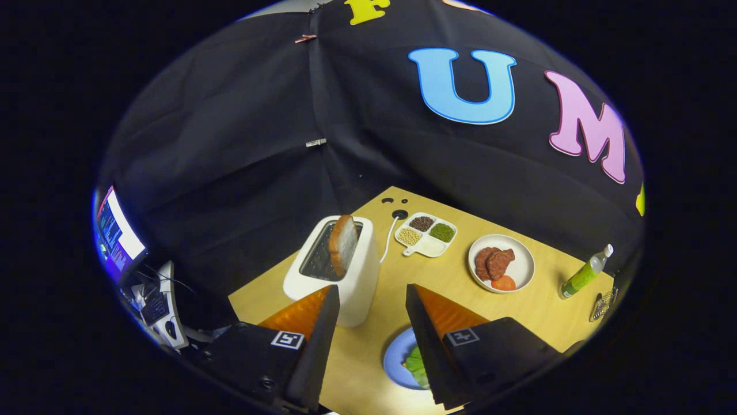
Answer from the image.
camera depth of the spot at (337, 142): 84.6 centimeters
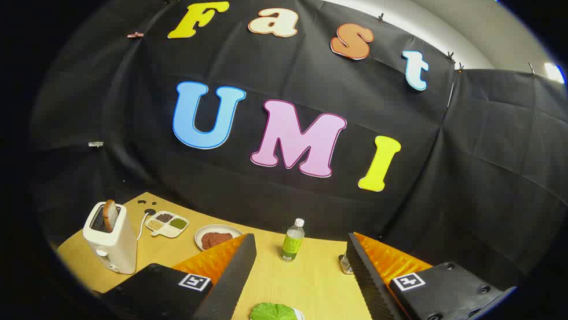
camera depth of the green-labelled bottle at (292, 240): 58.0 centimeters
